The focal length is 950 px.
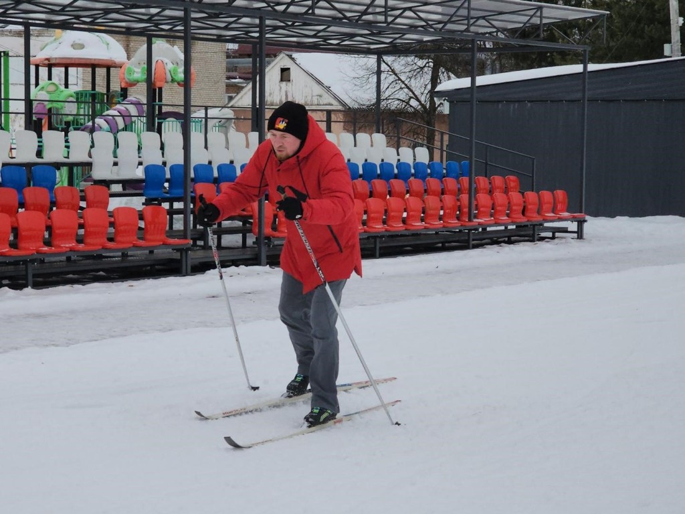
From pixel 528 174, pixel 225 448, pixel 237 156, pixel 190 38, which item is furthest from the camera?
pixel 528 174

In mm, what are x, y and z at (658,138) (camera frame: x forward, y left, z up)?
(21578, -7148, 2685)

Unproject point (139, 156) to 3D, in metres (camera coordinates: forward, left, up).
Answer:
(17.52, 3.73, 1.84)

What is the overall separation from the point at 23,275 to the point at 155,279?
1.55m

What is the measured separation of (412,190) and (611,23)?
26.5 meters

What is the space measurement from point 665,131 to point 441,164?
5924mm

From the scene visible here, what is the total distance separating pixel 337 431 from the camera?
549cm

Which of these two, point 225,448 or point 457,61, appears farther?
point 457,61

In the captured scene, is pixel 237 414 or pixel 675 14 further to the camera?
pixel 675 14

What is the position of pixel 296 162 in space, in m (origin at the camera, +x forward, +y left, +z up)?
(5.52, 0.27, 0.55)

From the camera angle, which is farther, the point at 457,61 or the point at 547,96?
the point at 457,61

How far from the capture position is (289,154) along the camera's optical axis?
5469 millimetres

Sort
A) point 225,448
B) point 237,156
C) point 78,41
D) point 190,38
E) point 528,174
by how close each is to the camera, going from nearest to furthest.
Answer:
point 225,448 < point 190,38 < point 237,156 < point 528,174 < point 78,41

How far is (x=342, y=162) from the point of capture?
18.1 feet

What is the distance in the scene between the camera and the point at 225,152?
15.7 metres

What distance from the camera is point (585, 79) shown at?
59.0 ft

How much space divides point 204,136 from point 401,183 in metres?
3.75

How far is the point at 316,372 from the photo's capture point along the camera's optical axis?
5.53 meters

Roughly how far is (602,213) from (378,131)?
607 cm

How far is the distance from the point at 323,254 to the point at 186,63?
23.9 feet

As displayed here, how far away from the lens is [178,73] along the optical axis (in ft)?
89.1

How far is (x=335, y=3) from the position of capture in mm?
15648

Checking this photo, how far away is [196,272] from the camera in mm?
12703
